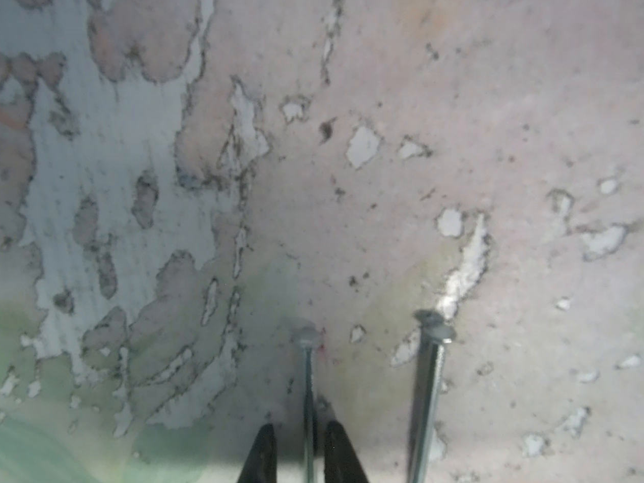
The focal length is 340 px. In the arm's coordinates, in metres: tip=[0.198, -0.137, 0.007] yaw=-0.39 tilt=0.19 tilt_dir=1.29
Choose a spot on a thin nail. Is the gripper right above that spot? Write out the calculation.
Thin nail: pixel (308, 410)
Spot straight below the gripper: (298, 430)
Error right in the picture ≈ 0.003 m
Error up in the picture ≈ 0.007 m
Picture right, in the arm's axes = (cos(yaw), sin(yaw)) = (cos(-0.39), sin(-0.39)) = (0.925, -0.380)
Picture up, in the arm's axes = (-sin(yaw), cos(yaw)) = (0.380, 0.925)
Move = error right · picture right + error up · picture up = 0.003 · (0.925, -0.380) + 0.007 · (0.380, 0.925) = (0.005, 0.005) m
New position = tip + move = (0.198, -0.137) + (0.005, 0.005) = (0.203, -0.132) m
Distance to move = √(0.005² + 0.005²) = 0.007 m
Lined up (within 0.02 m)? 0.007 < 0.02, so yes
